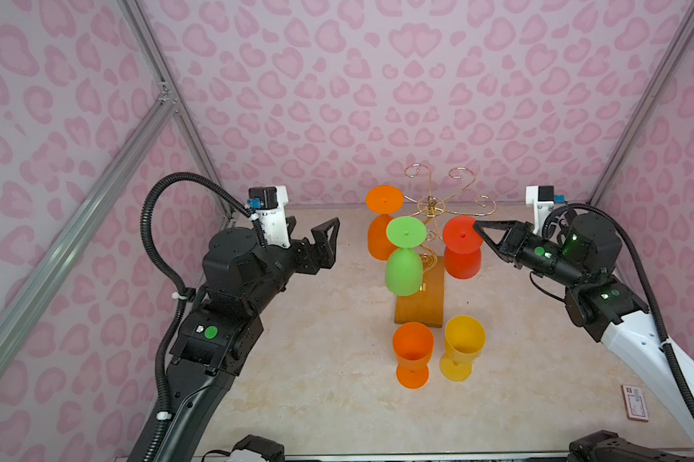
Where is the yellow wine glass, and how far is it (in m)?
(464, 339), 0.835 m
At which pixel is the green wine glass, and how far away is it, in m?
(405, 266), 0.762 m
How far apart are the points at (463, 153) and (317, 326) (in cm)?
63.5
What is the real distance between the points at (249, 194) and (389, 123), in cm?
60.0
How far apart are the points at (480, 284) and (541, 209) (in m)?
0.427
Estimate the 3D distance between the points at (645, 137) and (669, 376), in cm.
79.3
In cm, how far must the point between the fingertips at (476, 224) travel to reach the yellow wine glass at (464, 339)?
27.8
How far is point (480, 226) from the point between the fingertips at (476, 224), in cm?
1.1
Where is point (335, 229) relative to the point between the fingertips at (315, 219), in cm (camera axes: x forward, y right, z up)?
-3.0, 3.9, -1.7
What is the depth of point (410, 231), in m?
0.711
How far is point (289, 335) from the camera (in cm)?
95.7
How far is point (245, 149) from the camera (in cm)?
110.1
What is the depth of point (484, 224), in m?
0.692
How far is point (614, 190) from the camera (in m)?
1.173
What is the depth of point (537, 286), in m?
0.635
